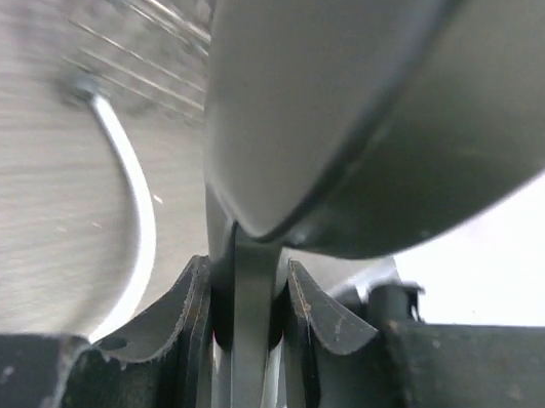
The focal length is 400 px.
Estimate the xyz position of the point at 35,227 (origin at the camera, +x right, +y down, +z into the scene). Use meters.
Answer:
(-0.203, 0.020, 0.334)

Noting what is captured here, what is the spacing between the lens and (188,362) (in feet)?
0.26

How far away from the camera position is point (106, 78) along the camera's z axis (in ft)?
1.40

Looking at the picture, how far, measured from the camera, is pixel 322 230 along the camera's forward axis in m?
0.07

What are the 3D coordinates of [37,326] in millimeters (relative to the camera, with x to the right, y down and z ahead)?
(-192, 100, 315)

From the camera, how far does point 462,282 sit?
789 mm

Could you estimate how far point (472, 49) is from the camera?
4.8 centimetres

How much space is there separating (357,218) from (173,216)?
403mm

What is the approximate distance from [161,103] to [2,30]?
0.17m

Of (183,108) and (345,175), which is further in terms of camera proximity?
(183,108)

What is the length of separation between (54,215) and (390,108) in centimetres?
36.3

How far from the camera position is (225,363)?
0.13m

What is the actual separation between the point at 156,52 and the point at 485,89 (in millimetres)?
503

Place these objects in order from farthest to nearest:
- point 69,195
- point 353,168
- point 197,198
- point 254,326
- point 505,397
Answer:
point 197,198 > point 69,195 > point 254,326 > point 353,168 > point 505,397

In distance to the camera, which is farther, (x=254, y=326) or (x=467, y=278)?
(x=467, y=278)

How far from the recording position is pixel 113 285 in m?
0.38

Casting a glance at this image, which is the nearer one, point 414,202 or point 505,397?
point 505,397

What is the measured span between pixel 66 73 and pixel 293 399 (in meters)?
0.41

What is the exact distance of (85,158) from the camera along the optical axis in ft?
1.27

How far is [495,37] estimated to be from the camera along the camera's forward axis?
0.155 ft

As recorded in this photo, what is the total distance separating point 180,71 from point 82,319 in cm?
32.3

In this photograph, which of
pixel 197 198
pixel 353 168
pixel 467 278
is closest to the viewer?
pixel 353 168

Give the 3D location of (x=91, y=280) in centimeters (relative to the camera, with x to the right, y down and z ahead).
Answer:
(-16.6, 7.0, 36.1)
